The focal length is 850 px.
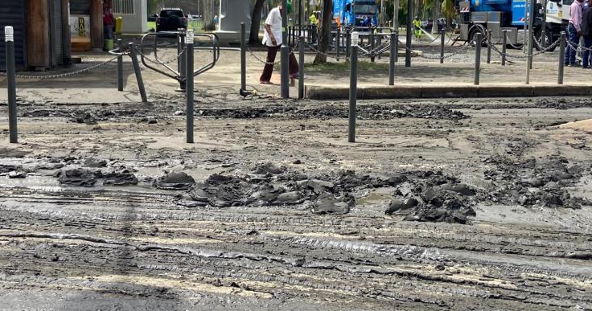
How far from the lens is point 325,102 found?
1456 centimetres

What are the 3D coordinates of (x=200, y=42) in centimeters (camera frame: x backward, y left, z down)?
(-3360, 379, -451)

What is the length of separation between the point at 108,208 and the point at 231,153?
267 cm

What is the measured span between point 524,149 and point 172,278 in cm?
573

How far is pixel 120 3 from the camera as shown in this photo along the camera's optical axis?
56.1m

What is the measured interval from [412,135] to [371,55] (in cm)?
895

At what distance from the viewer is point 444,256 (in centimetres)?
541

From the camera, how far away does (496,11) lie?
36.2 meters

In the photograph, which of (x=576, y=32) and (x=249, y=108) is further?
(x=576, y=32)

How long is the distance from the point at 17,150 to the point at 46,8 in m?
11.2

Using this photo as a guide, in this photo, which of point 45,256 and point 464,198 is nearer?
point 45,256

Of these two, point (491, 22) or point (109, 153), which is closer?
point (109, 153)

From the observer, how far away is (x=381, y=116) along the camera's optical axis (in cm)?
1247

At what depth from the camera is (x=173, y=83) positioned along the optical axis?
1702 centimetres

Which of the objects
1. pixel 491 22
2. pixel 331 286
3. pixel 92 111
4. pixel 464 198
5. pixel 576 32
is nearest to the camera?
pixel 331 286

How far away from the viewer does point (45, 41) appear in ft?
63.3

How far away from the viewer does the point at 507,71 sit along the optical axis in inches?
821

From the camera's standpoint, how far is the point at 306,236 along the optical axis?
5832 millimetres

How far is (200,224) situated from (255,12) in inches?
1219

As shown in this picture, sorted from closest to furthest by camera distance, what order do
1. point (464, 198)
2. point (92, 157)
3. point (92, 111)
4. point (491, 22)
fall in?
point (464, 198), point (92, 157), point (92, 111), point (491, 22)

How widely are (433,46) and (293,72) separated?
19.4 m

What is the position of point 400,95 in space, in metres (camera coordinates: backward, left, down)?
(-15.85, -1.96, -1.13)

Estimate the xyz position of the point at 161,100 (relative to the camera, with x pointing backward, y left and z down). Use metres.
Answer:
(-14.27, 2.27, -0.94)
